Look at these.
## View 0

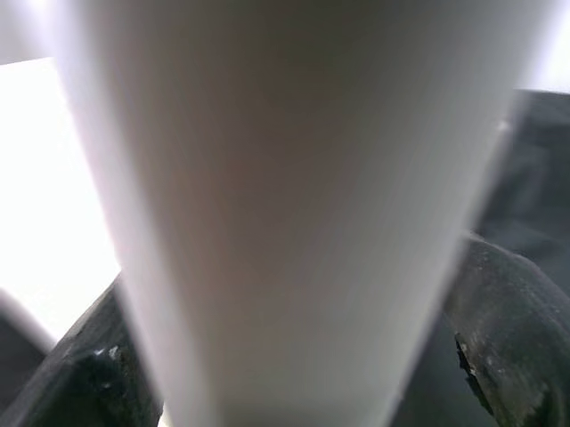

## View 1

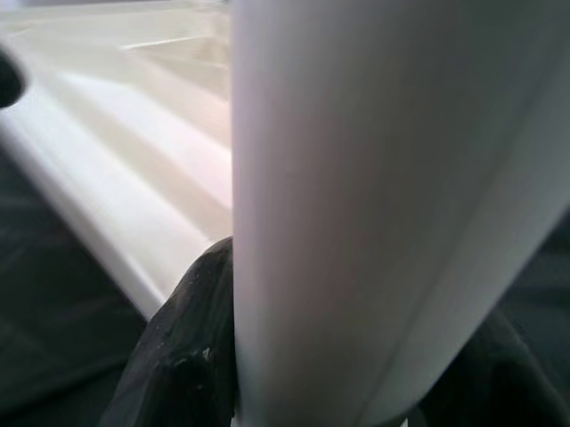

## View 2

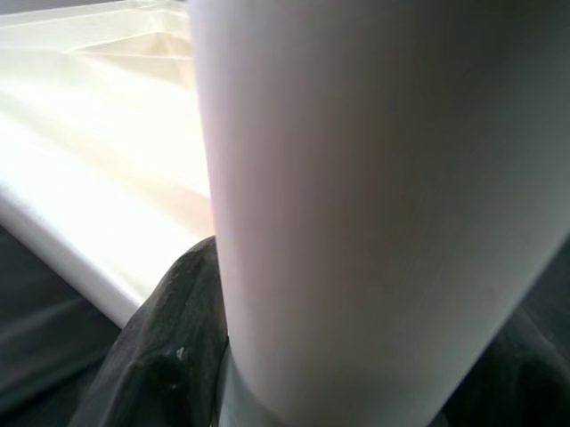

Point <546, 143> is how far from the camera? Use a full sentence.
The distance from the camera to point <546, 143> comes out to 0.047 m.
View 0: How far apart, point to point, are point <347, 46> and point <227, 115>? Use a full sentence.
The vector from point <347, 46> to point <227, 115> has a length of 0.017 m.
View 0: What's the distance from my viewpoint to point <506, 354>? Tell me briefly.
The z-distance from the camera to point <506, 354> is 0.065 m.
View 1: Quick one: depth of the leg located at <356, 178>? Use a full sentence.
The distance from the camera to the leg located at <356, 178> is 0.049 m.
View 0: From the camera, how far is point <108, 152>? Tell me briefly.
Point <108, 152> is at a depth of 0.064 m.
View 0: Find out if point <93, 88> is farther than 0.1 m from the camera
no
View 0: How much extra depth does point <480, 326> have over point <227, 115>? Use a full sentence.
Point <480, 326> is farther from the camera than point <227, 115> by 0.023 m.
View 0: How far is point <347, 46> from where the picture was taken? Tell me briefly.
The depth of point <347, 46> is 0.044 m.
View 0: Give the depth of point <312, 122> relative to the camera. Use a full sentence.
As far as I can tell, point <312, 122> is 0.047 m from the camera.
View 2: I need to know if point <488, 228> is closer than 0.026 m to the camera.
no
